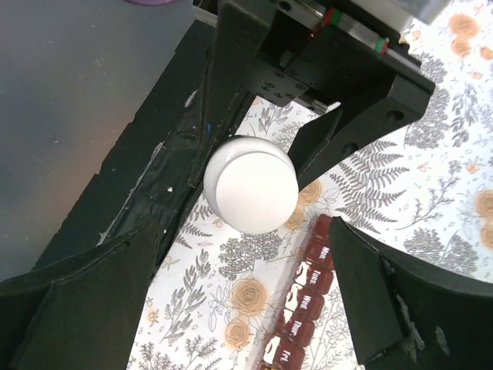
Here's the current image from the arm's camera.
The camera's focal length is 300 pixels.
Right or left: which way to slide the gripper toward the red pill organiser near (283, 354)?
right
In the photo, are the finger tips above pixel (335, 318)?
yes
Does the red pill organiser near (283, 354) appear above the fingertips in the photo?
no
